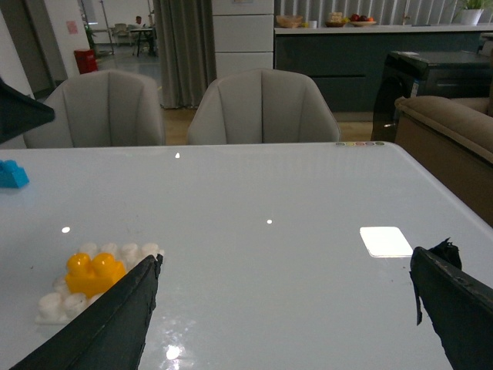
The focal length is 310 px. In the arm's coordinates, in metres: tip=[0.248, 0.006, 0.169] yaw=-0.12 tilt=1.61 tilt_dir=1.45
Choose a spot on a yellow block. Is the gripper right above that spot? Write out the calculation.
Yellow block: pixel (93, 271)
Where the gripper would land: below the image
Gap right in the image ~ -0.204 m
Gap up in the image ~ 0.207 m
Image right, in the arm's axes = (cos(yaw), sin(yaw)) = (cos(-0.12), sin(-0.12)) = (0.993, -0.120)
Image up, in the arm's axes = (-sin(yaw), cos(yaw)) = (0.120, 0.993)
Move = gap right * image right + gap up * image up = -0.204 * (0.993, -0.120) + 0.207 * (0.120, 0.993) = (-0.178, 0.230) m
Goal = tip + move = (0.248, 0.006) + (-0.178, 0.230) = (0.070, 0.236) m
Distance to move = sqrt((-0.178)**2 + 0.230**2) = 0.291 m
Lined up (within 0.02 m)? 0.291 >= 0.02, so no
